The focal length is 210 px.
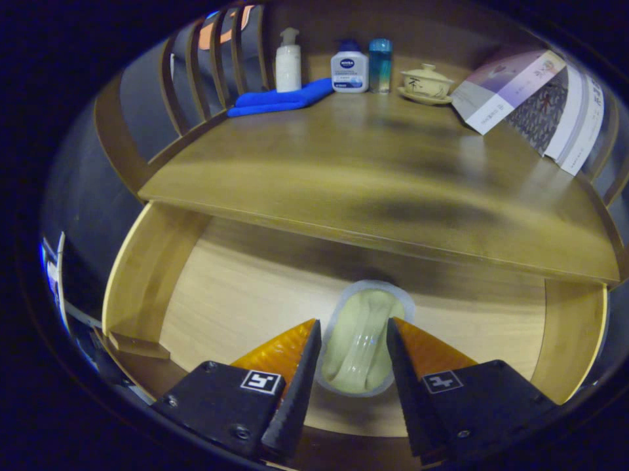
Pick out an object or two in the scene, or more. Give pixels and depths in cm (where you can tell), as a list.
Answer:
- countertop (379,190): 11.6 cm
- folded blue cloth (279,99): 23.3 cm
- saucer (426,101): 21.2 cm
- white pump bottle (288,62)
- blue-capped container (381,64)
- drawer (149,288)

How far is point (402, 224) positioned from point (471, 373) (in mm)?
89

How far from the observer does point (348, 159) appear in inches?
5.46

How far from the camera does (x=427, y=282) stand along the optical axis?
18.4 centimetres

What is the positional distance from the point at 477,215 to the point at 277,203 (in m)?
0.119

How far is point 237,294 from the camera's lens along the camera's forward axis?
0.722 ft

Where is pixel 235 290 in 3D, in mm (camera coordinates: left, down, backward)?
(93, 70, -223)

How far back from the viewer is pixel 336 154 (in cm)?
14.5

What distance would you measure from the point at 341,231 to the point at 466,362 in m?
0.100

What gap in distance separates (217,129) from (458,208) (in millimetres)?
294

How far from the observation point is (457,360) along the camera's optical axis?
0.063m

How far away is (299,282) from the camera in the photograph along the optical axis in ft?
0.703

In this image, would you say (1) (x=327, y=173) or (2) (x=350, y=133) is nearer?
(1) (x=327, y=173)

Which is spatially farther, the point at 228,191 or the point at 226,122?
the point at 226,122

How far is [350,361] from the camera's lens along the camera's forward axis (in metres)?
0.124

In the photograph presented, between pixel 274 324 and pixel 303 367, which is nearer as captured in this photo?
pixel 303 367

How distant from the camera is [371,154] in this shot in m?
0.139

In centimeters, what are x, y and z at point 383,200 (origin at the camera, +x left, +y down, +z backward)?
(-3.8, -2.3, -11.1)
